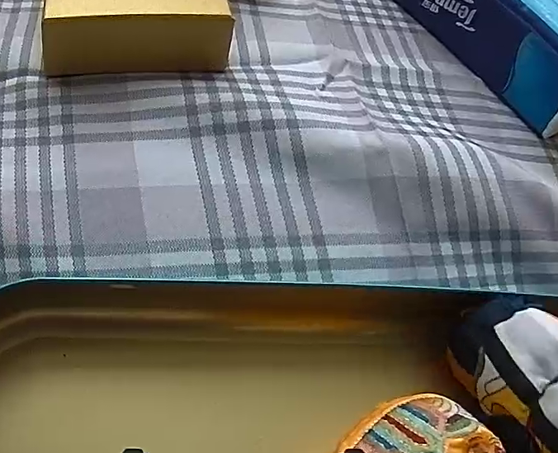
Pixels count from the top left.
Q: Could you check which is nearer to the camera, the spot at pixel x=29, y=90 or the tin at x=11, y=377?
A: The tin at x=11, y=377 is closest.
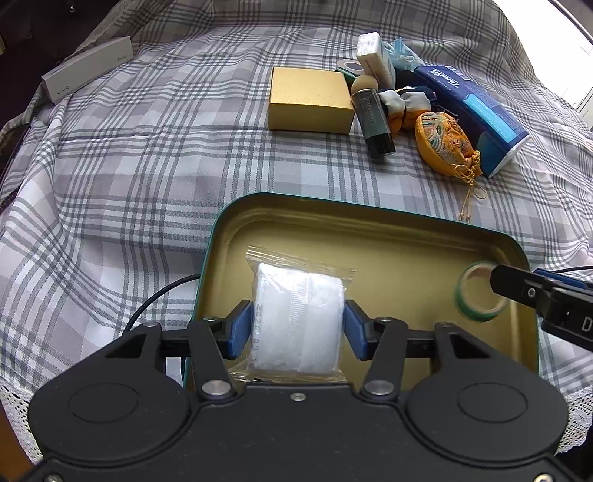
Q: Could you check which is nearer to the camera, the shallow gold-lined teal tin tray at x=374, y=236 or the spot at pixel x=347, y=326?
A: The spot at pixel x=347, y=326 is closest.
